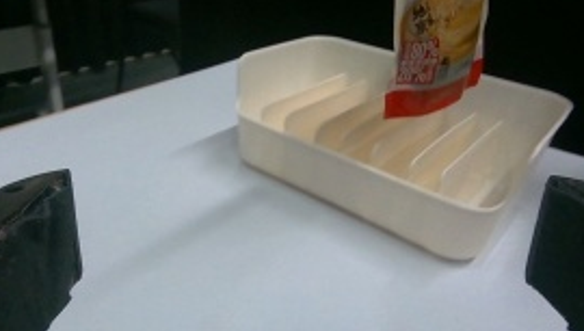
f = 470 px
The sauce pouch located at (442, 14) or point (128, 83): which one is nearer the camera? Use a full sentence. Measured from the camera, the closer of the sauce pouch located at (442, 14) and point (128, 83) is the sauce pouch located at (442, 14).
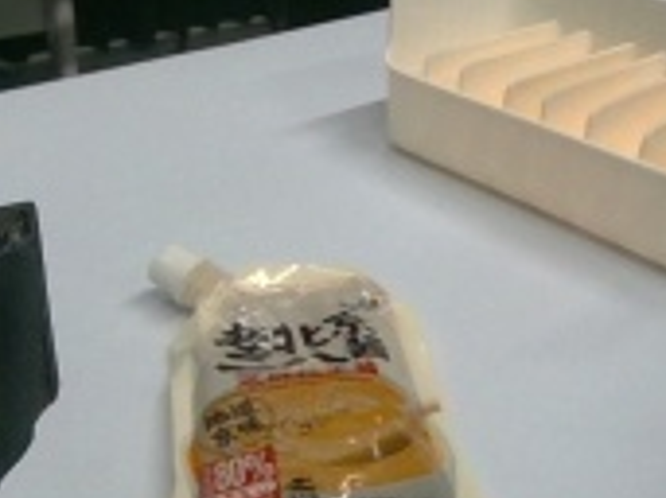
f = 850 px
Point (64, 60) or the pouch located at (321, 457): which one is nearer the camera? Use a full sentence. Measured from the camera, the closer of point (64, 60) and the pouch located at (321, 457) is the pouch located at (321, 457).
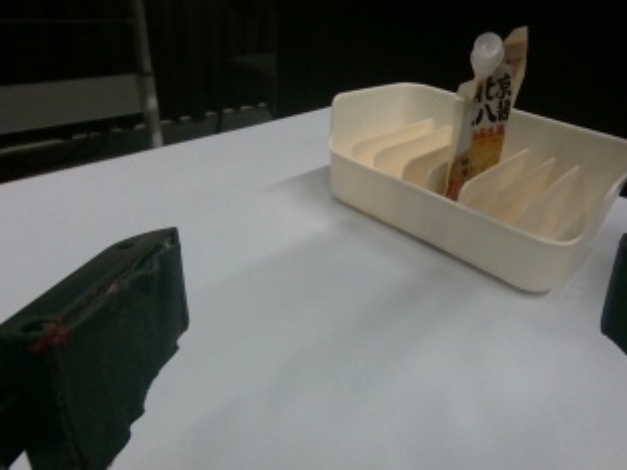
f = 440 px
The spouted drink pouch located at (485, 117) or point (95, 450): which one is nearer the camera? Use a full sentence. Measured from the camera, the closer of the spouted drink pouch located at (485, 117) and point (95, 450) is point (95, 450).
